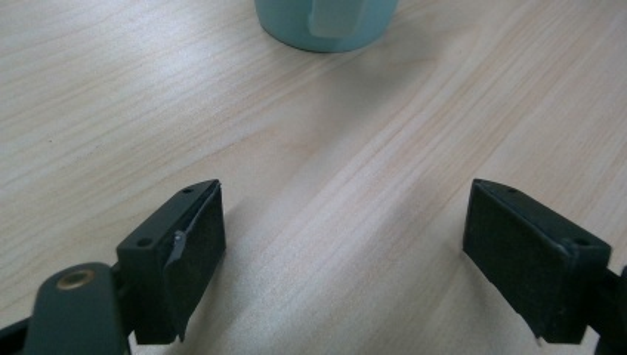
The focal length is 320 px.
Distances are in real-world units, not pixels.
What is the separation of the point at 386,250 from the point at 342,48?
0.098 m

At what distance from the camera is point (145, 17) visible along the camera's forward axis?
0.529 feet

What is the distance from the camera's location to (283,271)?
4.07 inches

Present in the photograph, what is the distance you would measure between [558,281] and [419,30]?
0.469ft

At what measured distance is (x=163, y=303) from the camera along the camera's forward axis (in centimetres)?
6.3

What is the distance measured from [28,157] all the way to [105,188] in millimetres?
34

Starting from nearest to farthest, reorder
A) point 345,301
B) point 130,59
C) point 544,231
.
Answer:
point 544,231
point 345,301
point 130,59

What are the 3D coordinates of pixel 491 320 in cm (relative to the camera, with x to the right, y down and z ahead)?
(5.4, 4.3, 9.6)

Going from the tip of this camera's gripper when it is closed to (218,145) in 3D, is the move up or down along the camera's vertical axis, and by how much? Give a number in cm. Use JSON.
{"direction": "up", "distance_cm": 2.0}

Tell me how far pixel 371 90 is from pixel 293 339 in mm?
104

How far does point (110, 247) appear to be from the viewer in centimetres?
10.4

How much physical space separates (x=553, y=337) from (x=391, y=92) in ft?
0.346

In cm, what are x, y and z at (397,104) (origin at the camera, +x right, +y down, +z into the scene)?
(3.6, -3.2, 13.9)

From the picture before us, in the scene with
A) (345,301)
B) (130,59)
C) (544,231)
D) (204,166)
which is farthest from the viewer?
(130,59)

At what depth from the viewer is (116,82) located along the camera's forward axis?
0.139 metres

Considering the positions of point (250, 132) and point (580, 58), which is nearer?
point (250, 132)

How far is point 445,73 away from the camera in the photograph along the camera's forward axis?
0.150 metres

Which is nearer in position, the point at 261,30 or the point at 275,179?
the point at 275,179

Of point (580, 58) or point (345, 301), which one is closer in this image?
point (345, 301)

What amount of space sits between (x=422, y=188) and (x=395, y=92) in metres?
0.049

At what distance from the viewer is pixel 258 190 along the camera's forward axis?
116mm

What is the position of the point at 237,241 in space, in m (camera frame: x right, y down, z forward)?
(-0.025, 0.021, 0.106)

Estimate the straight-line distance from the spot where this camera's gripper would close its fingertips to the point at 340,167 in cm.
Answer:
1.4

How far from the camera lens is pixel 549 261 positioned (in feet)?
0.207

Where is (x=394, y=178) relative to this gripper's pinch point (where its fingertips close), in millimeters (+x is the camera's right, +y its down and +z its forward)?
(20, -7, 6)

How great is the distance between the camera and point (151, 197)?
114 millimetres

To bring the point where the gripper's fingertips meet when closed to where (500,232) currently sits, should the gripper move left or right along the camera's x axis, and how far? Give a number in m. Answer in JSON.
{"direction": "right", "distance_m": 0.036}
